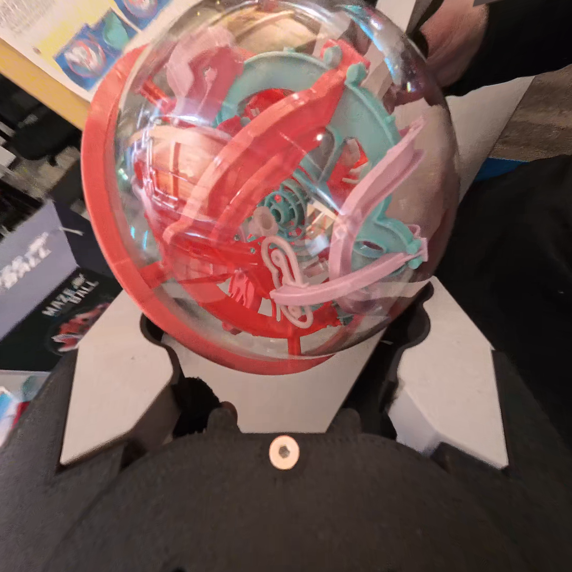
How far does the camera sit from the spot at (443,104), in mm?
85

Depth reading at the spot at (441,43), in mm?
192

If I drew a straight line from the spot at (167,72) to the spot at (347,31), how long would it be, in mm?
58

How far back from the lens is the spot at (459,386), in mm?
66

